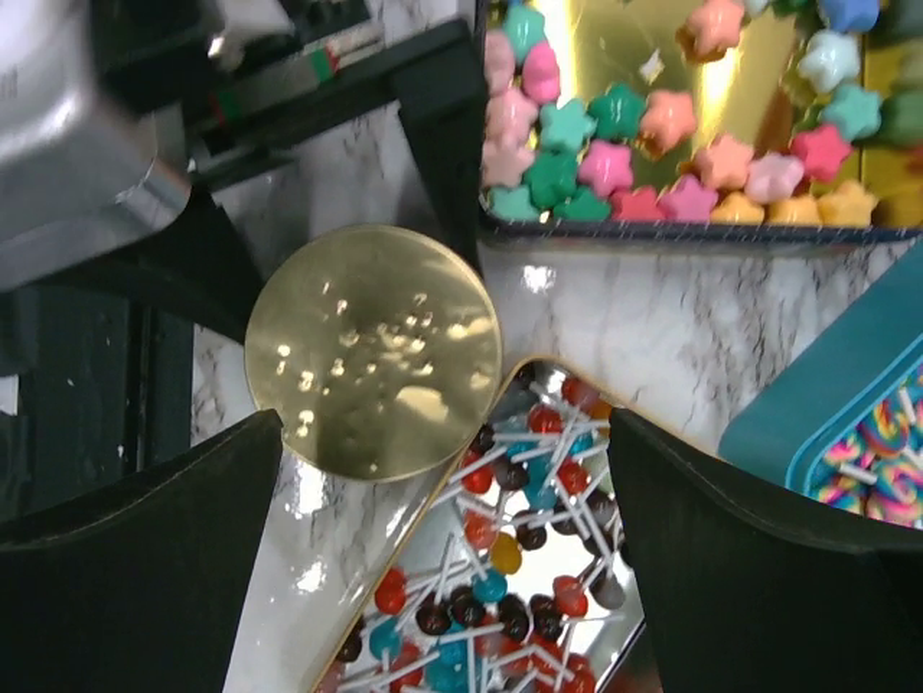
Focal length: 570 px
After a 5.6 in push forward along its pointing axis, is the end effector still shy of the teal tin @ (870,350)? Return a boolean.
false
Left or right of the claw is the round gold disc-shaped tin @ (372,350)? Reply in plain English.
The answer is left.
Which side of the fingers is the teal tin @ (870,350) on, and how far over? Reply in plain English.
That's 6.4 in to the right.
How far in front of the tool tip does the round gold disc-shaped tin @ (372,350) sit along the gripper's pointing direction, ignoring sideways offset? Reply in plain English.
Close to 1.4 in.
